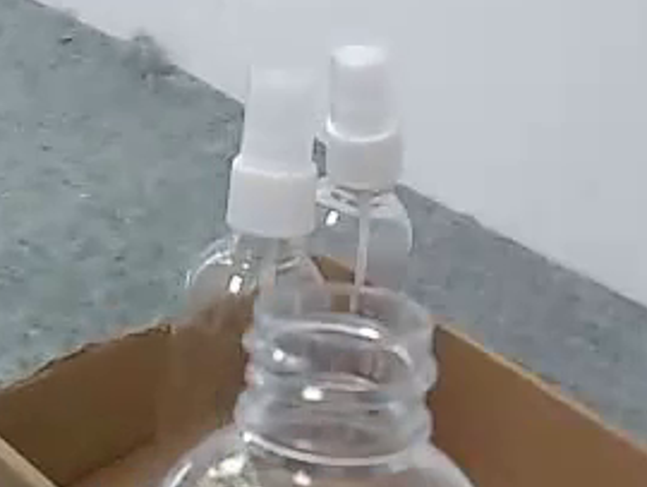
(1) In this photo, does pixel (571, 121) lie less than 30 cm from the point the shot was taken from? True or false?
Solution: false
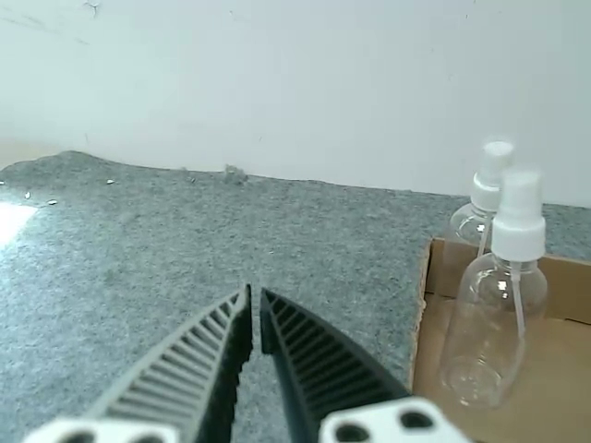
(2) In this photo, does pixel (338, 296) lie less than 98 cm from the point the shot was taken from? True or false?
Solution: true
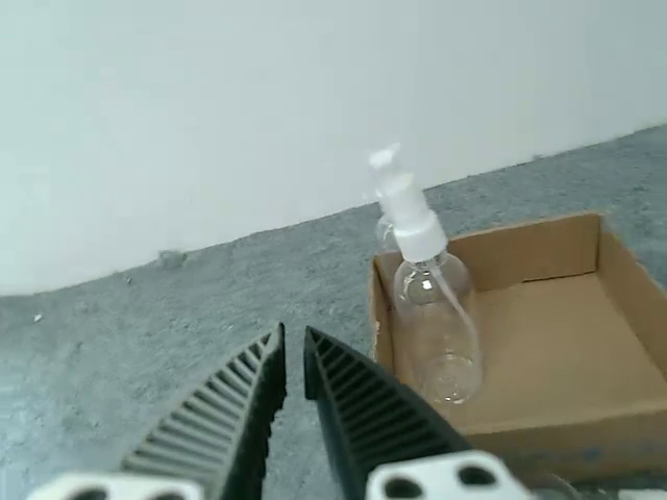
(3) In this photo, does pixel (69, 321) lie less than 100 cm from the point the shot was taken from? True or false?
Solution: true
